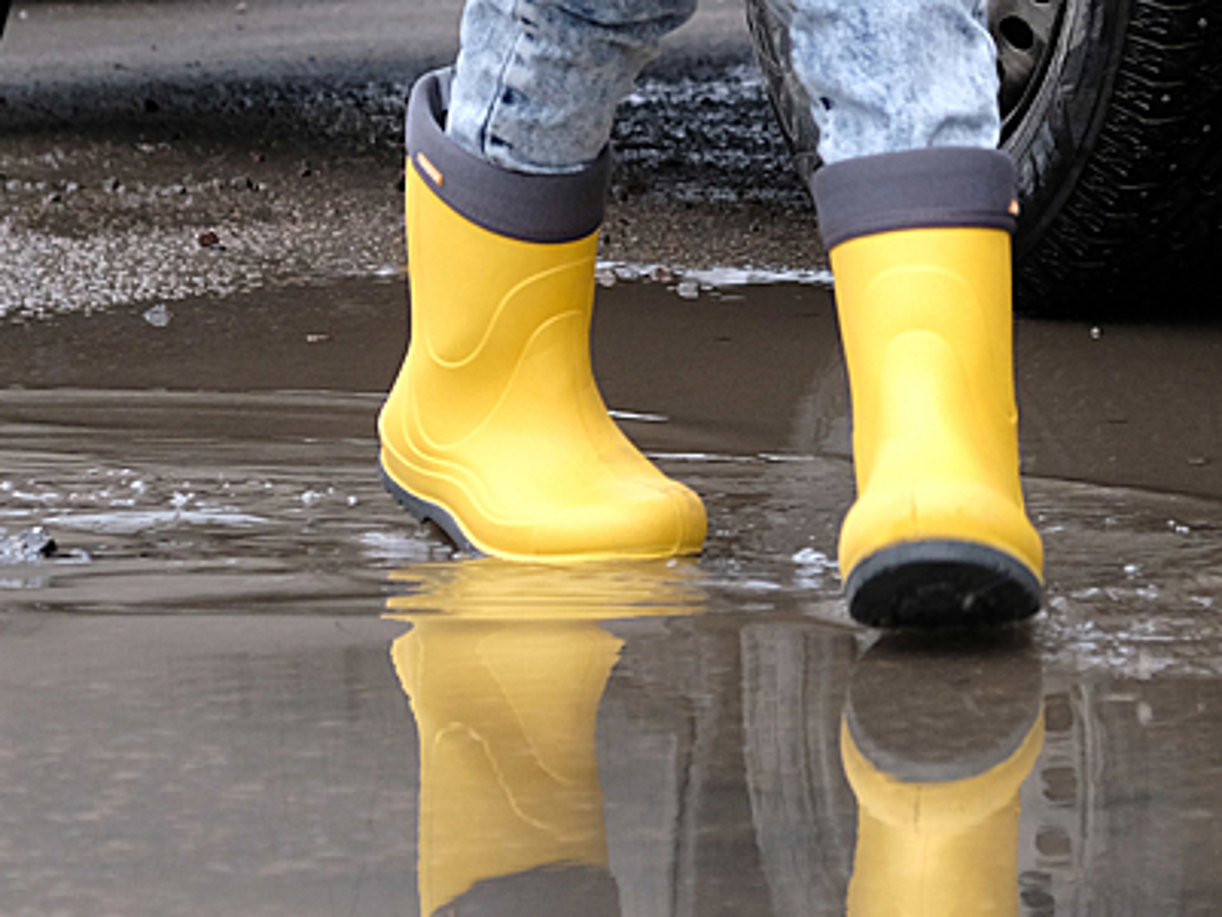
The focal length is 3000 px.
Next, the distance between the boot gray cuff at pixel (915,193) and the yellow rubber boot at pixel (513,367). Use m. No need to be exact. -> approx. 0.3 metres
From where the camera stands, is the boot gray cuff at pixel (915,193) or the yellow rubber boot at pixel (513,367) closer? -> the boot gray cuff
